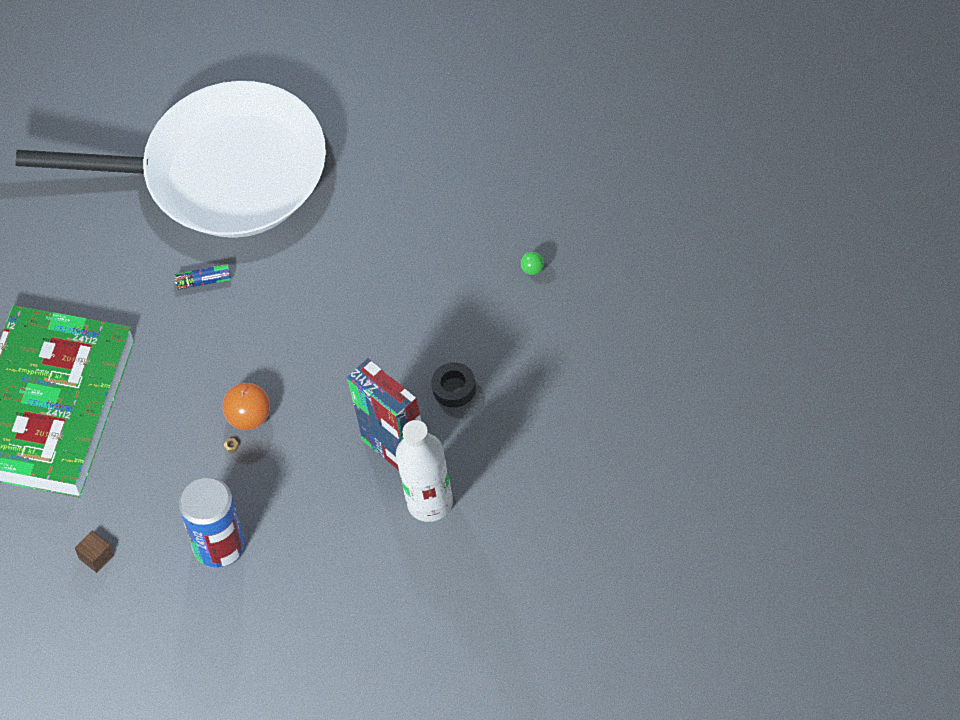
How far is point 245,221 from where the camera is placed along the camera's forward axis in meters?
5.46

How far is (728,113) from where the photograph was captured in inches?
215.65

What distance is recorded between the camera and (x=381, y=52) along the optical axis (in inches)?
219.64

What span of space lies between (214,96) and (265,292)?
298mm

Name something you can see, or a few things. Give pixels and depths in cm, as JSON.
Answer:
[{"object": "can", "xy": [211, 522], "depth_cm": 510.1}, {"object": "book", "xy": [56, 396], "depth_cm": 531.3}]

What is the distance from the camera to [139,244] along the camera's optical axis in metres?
5.46

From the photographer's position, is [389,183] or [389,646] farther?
[389,183]

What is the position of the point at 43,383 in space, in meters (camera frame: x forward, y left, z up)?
(5.324, 0.556, -0.030)

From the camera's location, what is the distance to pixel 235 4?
564.2 centimetres

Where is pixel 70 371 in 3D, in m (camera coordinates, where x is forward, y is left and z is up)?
(5.330, 0.522, -0.015)

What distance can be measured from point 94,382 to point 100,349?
4.9 centimetres

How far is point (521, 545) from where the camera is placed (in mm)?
5180

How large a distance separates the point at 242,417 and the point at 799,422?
27.52 inches

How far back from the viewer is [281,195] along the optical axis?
17.954 feet

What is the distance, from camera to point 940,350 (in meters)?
5.27

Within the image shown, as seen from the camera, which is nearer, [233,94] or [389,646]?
[389,646]

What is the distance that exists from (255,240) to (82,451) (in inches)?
15.16
